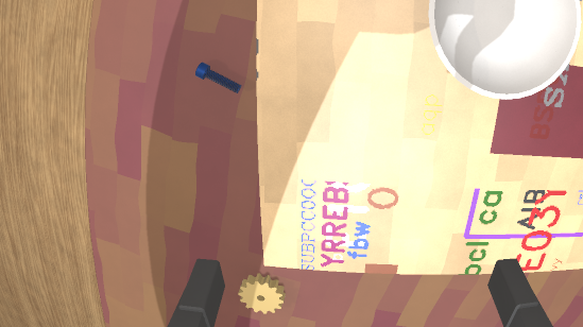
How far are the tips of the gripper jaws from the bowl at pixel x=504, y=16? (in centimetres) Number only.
16.6
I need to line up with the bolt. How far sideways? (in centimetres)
left by 7.9
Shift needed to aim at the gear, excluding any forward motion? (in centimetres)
left by 6.4 / down by 13.1
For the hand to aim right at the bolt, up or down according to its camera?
up
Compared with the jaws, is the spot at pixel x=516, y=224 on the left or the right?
right
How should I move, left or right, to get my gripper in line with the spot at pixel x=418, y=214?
right
